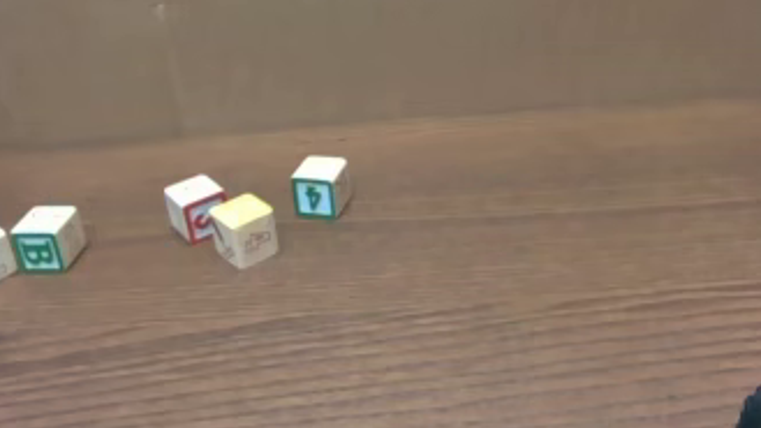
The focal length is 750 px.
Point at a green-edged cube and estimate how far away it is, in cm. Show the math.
Pixel: (322, 176)
Endpoints: (322, 158), (322, 218)
Size in pixels = 218 - 158 = 60 px
Actual size: about 4.0 cm
Distance = focal length * actual size / size in pixels = 750 * 4.0 / 60 = 50.0 cm
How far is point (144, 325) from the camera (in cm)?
41.2
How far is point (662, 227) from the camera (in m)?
0.459
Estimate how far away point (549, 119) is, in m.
0.615
